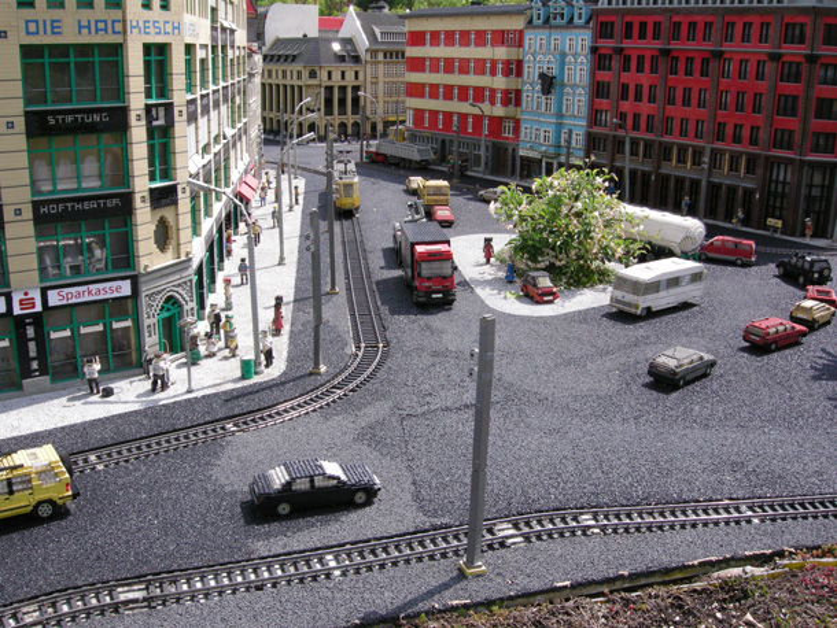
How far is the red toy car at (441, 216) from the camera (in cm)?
429.2
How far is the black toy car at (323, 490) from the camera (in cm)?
157.3
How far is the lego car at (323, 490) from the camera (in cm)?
157.3
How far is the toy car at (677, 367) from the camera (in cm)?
226.6
